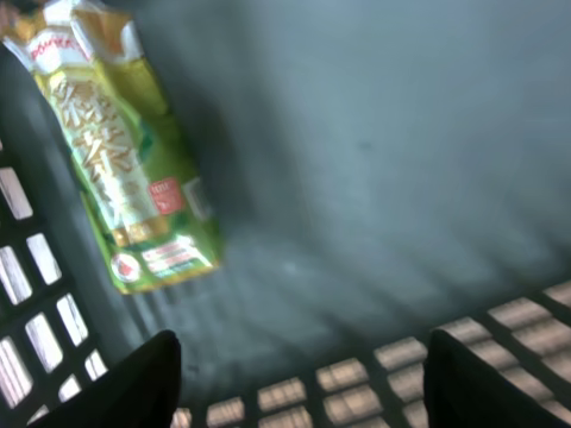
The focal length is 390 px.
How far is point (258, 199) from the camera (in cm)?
22.5
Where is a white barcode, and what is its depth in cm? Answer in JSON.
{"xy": [193, 188], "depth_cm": 18.7}
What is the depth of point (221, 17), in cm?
20.5
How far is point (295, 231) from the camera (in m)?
0.230
